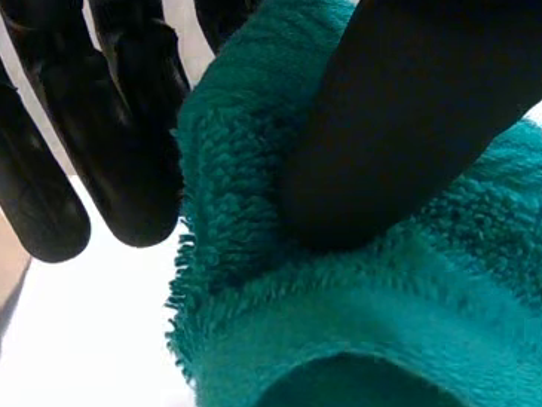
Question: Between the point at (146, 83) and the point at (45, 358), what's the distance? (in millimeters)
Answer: approximately 240 mm

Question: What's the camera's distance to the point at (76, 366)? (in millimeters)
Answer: approximately 314 mm

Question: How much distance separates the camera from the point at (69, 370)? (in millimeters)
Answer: approximately 310 mm

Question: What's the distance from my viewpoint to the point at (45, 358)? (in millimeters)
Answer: approximately 324 mm

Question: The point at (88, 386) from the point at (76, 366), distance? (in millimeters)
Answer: approximately 23 mm

